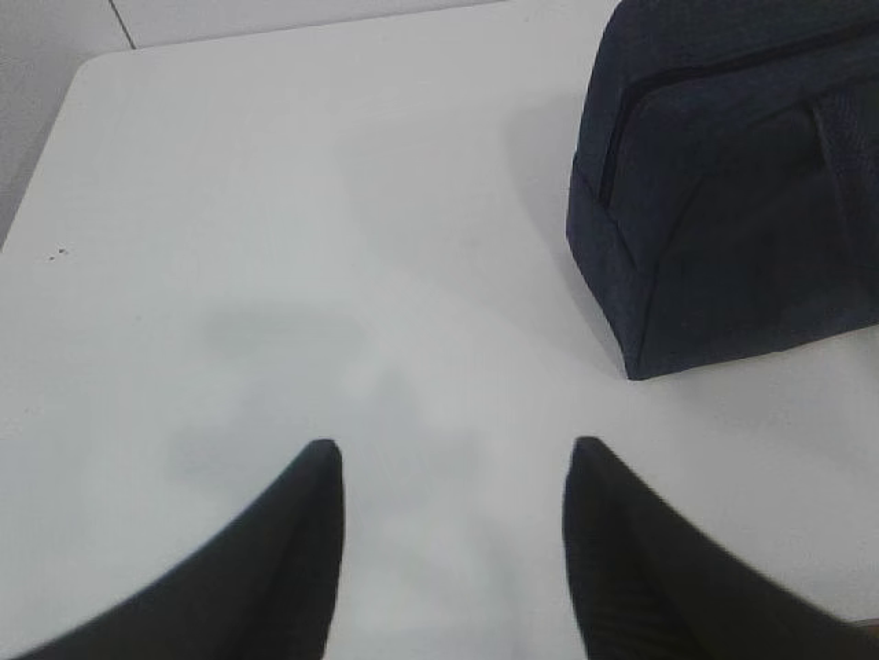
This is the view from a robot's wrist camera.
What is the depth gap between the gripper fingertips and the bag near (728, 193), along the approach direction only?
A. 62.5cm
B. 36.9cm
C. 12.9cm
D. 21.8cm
C
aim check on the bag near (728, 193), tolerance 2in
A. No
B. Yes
A
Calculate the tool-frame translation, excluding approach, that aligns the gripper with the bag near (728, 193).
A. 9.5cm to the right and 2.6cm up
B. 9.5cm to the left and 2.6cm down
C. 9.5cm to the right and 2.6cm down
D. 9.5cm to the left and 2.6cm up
A
